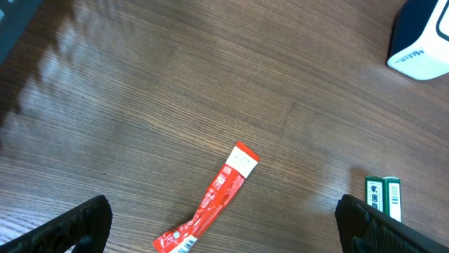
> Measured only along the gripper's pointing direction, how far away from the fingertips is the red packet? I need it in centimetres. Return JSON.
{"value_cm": 9.0}
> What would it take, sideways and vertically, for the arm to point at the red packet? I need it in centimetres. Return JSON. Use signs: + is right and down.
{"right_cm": -5.1, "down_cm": 14.1}
